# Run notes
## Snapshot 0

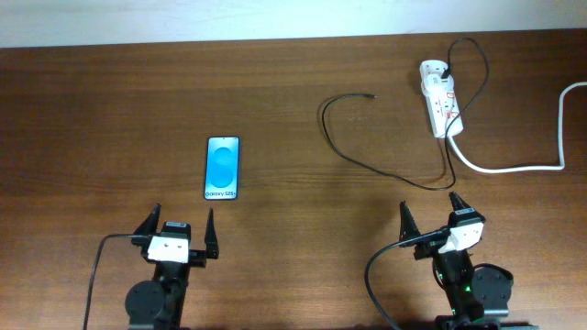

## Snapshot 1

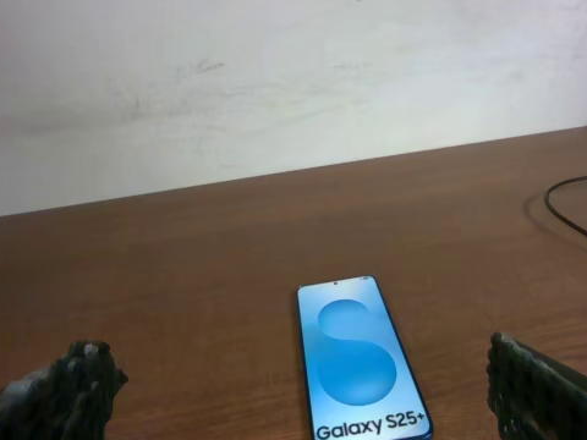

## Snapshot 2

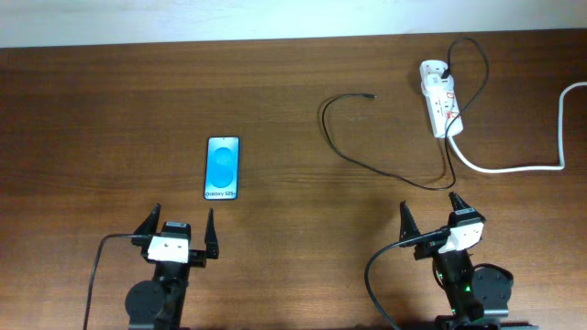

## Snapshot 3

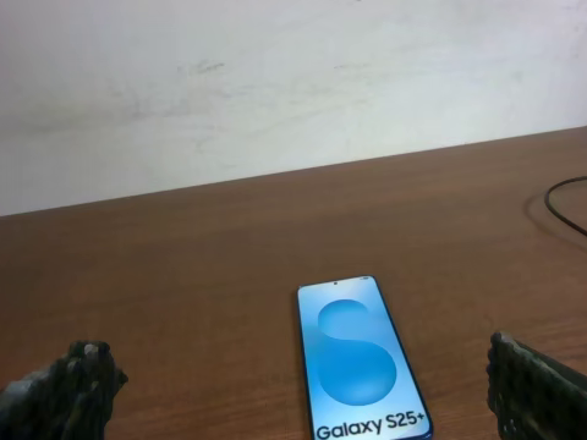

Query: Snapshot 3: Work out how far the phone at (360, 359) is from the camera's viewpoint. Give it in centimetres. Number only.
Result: 29.5
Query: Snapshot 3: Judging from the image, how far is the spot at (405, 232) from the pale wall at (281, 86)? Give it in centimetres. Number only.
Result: 28.3
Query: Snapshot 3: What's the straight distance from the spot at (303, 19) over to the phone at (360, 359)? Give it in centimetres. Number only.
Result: 44.5
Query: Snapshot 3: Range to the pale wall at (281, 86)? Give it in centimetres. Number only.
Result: 57.4
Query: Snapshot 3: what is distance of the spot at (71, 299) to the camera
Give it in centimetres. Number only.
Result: 42.0
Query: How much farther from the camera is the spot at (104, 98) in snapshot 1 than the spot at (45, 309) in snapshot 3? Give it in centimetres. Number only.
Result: 15.3
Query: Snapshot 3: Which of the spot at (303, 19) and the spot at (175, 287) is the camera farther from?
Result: spot at (303, 19)
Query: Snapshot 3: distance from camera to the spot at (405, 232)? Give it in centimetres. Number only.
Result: 44.5
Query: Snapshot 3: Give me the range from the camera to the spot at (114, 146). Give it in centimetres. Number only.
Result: 59.9
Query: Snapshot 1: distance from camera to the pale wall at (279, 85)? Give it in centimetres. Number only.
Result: 57.2
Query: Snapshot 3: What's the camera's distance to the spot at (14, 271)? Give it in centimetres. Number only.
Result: 48.3
